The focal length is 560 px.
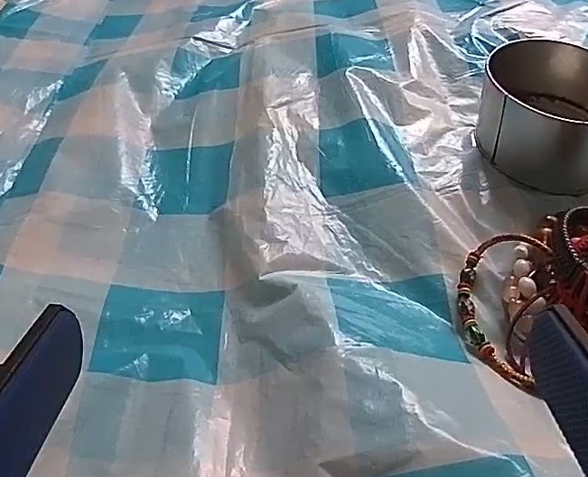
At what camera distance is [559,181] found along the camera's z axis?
0.287m

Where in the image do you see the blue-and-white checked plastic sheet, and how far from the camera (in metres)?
[217,200], 0.308 metres

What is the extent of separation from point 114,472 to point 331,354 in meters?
0.093

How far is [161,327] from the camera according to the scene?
0.809 ft

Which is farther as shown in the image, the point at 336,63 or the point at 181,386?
the point at 336,63

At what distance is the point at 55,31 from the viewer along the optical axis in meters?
0.441

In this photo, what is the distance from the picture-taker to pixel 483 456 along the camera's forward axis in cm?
16.5

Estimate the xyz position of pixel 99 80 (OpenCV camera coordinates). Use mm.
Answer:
(-143, -112, 379)

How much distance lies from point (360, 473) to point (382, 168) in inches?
7.09

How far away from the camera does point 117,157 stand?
0.325 m

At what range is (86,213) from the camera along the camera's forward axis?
0.291 m

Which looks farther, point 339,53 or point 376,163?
point 339,53

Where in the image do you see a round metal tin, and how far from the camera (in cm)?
(560,128), 26.5 cm

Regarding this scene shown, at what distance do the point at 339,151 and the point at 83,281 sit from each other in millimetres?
158

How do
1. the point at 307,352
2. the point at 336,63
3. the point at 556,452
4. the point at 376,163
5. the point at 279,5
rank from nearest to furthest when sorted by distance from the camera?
the point at 556,452, the point at 307,352, the point at 376,163, the point at 336,63, the point at 279,5

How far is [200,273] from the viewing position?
10.78 inches

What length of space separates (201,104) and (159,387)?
21.2 cm

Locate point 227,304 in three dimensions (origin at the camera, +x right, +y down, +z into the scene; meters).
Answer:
(-0.031, 0.031, 0.258)

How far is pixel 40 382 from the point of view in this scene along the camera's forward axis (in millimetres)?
96
